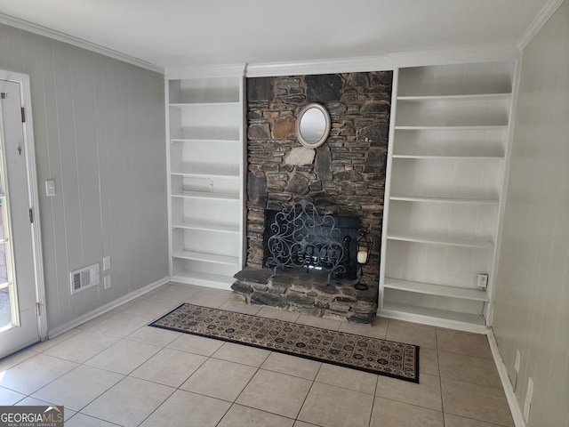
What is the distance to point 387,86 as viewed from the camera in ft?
11.3

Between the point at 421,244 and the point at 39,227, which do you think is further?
the point at 421,244

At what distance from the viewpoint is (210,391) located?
241 centimetres

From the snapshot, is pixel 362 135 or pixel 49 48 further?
pixel 362 135

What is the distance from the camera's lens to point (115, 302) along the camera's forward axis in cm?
363

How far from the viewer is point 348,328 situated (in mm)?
3314

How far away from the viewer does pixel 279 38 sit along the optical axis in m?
2.91

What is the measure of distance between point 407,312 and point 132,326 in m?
2.51

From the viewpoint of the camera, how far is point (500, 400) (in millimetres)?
2383

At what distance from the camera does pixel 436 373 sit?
2676mm

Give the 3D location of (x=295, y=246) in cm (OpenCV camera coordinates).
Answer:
(12, 35, 387)

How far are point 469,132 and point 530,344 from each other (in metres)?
1.95

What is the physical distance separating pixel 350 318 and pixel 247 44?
100 inches

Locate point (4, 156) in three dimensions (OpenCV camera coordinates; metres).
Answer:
(-1.93, -0.40, 2.58)

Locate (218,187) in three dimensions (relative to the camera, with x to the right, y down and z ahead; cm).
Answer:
(-76, -30, 428)

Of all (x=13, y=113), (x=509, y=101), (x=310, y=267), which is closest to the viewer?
(x=13, y=113)

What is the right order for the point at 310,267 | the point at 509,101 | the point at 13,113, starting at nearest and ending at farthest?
the point at 13,113
the point at 509,101
the point at 310,267

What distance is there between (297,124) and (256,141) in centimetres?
50

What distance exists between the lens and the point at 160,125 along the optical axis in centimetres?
405

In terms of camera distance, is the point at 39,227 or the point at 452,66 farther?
the point at 452,66

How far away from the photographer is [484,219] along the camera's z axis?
341cm

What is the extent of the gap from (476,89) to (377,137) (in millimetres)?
931

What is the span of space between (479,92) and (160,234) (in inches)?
138
